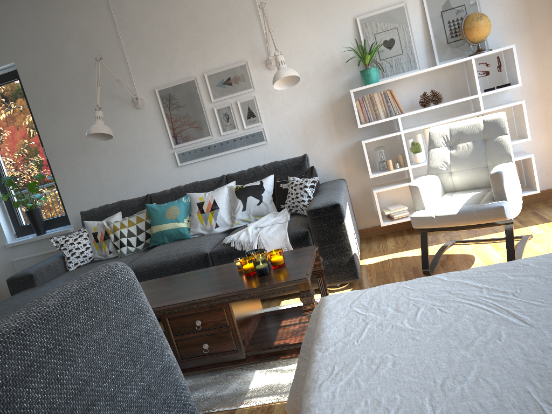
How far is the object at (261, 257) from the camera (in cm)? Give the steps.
Endpoints: (264, 249), (255, 267)
Real size: about 10.7 cm
Apparent size = sqrt((264 - 255)^2 + (267 - 249)^2) = 20 px
Focal length: about 480 px
Distance from the camera = focal length * real size / apparent size = 480 * 10.7 / 20 = 256.8 cm
